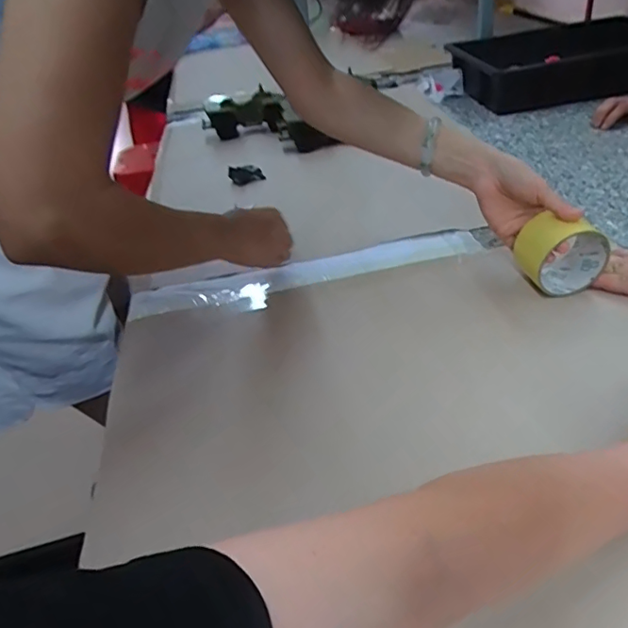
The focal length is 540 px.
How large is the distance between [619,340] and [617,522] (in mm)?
287

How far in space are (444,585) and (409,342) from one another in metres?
0.35

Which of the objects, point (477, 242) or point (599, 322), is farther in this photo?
point (477, 242)

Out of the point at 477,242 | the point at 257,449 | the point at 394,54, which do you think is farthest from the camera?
the point at 394,54

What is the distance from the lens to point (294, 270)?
71.4 centimetres

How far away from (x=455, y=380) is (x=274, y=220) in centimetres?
25.5

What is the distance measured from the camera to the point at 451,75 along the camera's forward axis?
1228 millimetres

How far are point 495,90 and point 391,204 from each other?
0.43 meters

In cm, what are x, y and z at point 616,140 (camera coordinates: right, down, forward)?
(52.2, -30.1, 93.5)

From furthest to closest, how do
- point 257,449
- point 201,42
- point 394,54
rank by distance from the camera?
point 201,42 → point 394,54 → point 257,449

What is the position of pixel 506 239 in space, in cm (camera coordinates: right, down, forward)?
(22.4, -8.7, 62.7)

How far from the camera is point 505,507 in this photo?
0.27 m

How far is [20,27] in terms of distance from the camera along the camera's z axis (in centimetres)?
31.5

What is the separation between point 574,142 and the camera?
950mm

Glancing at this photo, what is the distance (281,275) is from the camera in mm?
709

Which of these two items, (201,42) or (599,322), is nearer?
(599,322)

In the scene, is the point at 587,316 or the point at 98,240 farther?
the point at 587,316

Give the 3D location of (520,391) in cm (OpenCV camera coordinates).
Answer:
(21.4, 8.1, 56.2)

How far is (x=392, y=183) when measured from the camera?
0.86m

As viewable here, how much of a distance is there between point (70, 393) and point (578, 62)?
3.708 feet

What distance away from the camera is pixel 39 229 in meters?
0.35

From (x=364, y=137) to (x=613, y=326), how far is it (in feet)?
1.16

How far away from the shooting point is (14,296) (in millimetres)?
583
